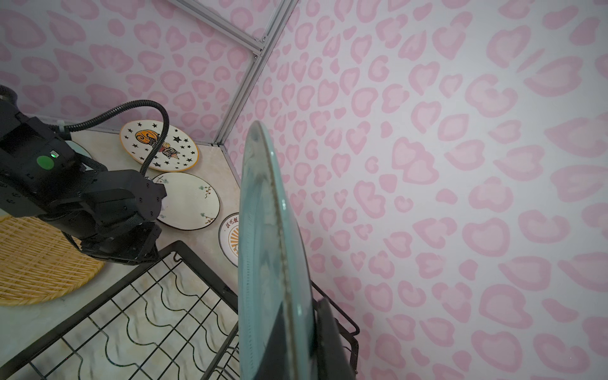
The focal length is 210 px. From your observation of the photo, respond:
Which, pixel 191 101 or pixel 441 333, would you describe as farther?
pixel 191 101

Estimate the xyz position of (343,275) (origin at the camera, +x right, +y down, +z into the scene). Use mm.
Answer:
(115, 222, 598)

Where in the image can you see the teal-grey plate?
(273, 250)

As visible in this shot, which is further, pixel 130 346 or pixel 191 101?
pixel 191 101

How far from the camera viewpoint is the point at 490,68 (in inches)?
15.96

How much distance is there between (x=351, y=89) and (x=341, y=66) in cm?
7.4

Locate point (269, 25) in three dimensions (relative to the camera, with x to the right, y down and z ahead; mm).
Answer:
(-111, -515, 709)

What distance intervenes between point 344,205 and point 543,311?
0.41 m

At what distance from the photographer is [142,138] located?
0.68 meters

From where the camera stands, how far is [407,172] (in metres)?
0.50

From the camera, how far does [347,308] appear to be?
590 millimetres

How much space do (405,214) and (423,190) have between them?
0.06 m

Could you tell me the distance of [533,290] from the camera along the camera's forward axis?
1.220 feet

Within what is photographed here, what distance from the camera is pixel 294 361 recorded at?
61 mm

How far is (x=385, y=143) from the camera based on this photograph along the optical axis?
1.725ft

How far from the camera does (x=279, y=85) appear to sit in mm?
735

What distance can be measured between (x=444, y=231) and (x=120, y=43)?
2.966 feet

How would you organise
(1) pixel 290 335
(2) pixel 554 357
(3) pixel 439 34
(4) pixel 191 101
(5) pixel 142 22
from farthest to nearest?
(4) pixel 191 101
(5) pixel 142 22
(3) pixel 439 34
(2) pixel 554 357
(1) pixel 290 335
